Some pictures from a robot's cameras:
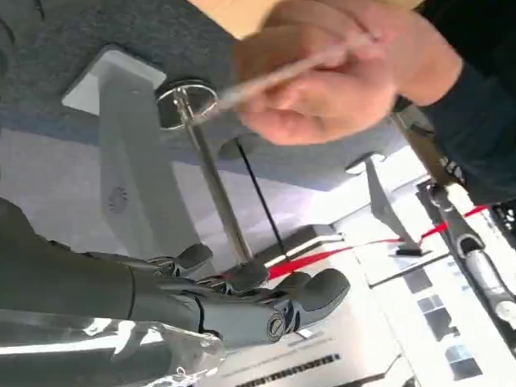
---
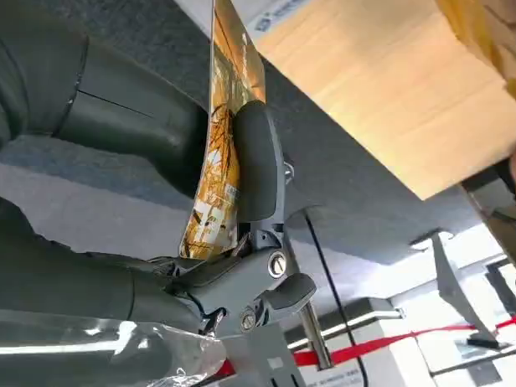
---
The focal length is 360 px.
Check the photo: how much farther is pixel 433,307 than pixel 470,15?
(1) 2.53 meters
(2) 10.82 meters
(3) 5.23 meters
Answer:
(3)
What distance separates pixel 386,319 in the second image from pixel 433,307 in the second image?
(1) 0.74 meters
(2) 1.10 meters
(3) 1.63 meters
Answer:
(1)
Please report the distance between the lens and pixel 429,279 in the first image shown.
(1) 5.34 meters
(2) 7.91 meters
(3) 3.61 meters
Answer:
(1)
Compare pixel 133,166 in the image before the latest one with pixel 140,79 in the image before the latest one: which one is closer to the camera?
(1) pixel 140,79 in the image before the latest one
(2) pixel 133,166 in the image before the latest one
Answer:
(2)
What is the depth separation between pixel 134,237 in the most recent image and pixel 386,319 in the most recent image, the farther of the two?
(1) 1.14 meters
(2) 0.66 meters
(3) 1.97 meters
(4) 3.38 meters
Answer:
(4)
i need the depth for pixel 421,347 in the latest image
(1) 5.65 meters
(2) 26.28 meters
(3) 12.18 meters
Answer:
(1)
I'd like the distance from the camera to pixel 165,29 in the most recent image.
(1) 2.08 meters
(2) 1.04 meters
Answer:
(2)
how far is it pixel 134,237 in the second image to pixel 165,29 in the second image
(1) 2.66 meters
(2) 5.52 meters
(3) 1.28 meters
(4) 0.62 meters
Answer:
(3)
